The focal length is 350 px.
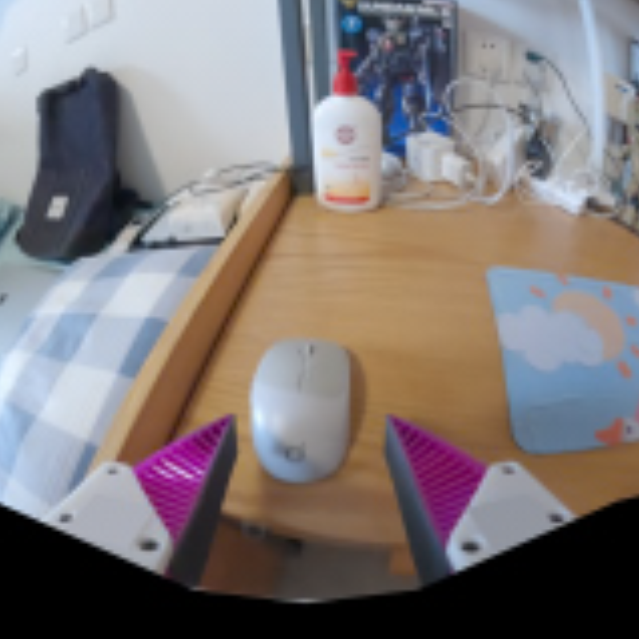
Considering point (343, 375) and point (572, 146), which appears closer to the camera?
point (343, 375)

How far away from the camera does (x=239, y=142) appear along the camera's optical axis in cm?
66.2

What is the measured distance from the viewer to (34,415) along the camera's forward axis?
10.19 inches

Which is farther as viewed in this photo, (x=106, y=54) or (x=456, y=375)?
(x=106, y=54)

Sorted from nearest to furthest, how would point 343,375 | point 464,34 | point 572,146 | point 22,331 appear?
1. point 343,375
2. point 22,331
3. point 464,34
4. point 572,146

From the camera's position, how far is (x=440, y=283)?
0.335 meters

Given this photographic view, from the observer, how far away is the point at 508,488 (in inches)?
3.38

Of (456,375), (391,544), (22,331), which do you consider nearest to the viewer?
(391,544)

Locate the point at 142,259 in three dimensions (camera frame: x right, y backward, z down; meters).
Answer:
(-0.256, -0.459, -0.083)

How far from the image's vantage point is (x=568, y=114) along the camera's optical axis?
17.79 inches

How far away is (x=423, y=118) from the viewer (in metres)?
0.486

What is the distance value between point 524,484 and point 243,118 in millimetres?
738

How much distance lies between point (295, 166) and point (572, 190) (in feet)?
1.409

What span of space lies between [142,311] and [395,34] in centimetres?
52.9

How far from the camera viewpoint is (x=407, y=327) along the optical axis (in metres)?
0.299

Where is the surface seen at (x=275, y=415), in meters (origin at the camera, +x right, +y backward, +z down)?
(-0.027, -0.209, 0.059)

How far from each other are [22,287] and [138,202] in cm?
38.4

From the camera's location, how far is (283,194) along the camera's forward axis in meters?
0.446

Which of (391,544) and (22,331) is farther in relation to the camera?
(22,331)

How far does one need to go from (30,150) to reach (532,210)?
1359mm

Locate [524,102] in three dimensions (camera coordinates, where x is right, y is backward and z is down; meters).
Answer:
(0.385, -0.467, -0.383)

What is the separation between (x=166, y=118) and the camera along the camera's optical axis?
0.636 metres

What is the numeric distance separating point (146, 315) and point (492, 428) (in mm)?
350
